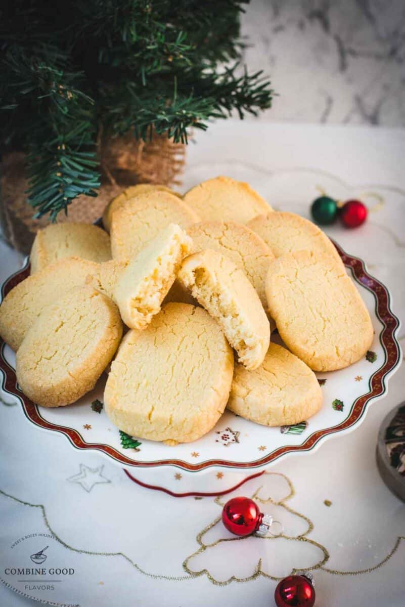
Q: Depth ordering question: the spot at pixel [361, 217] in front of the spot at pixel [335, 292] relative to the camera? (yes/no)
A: no
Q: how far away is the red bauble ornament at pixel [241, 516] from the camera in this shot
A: 43.4 centimeters
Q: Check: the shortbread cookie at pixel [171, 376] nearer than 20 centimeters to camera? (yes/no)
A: no
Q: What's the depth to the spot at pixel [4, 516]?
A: 44.9 centimeters
